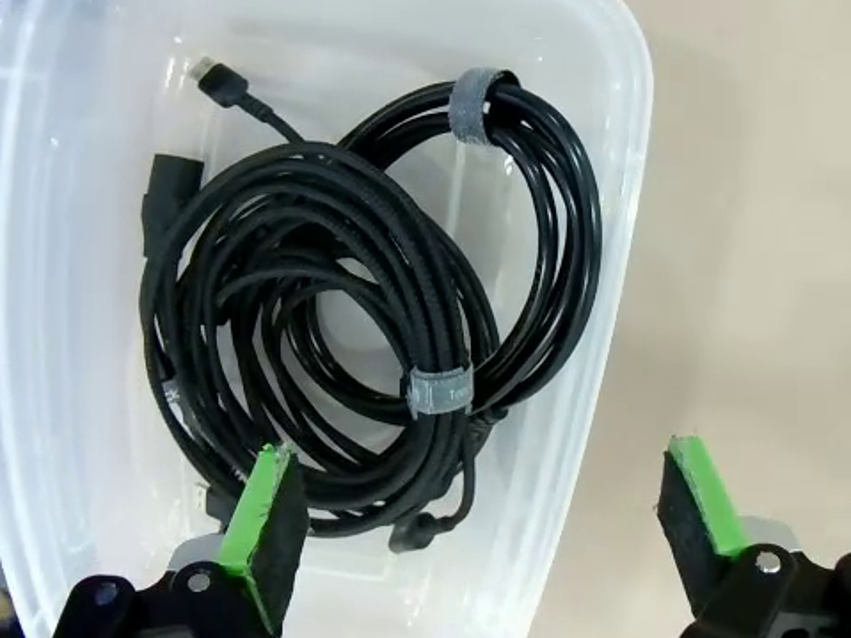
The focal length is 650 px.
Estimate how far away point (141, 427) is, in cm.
28.5
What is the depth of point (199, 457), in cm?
25.4
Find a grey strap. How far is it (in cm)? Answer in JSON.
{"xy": [439, 393], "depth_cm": 20.8}
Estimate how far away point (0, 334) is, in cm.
18.5
